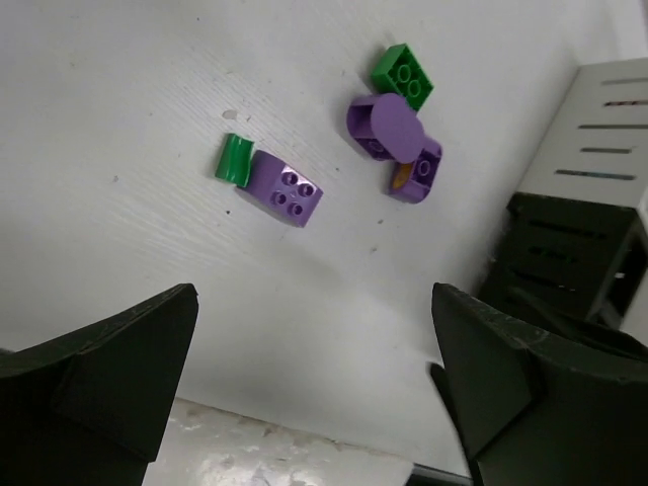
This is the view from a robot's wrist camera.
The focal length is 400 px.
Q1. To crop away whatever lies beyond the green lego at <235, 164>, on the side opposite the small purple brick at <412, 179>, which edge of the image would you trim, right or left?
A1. Left.

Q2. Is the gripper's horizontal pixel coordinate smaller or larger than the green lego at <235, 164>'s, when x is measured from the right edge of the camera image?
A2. Smaller.

